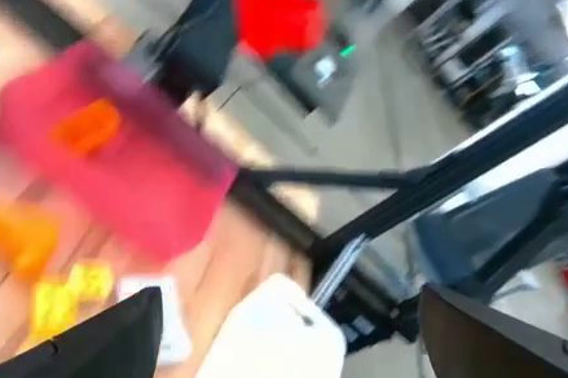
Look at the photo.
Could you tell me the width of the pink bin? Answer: roughly 253 mm
